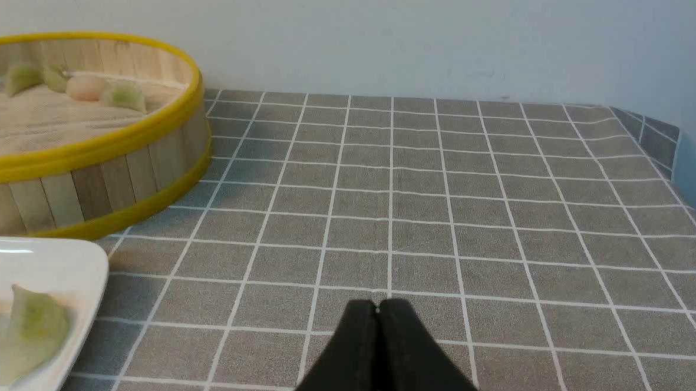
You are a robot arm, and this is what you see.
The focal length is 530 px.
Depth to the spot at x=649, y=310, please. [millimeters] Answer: 339 mm
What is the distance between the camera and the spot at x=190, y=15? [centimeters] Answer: 57.7 cm
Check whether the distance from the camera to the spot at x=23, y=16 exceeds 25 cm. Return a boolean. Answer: true
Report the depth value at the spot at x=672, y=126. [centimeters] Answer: 60.3 cm
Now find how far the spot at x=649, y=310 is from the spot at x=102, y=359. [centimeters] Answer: 33.3 cm
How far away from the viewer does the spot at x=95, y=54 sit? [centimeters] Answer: 54.7 cm
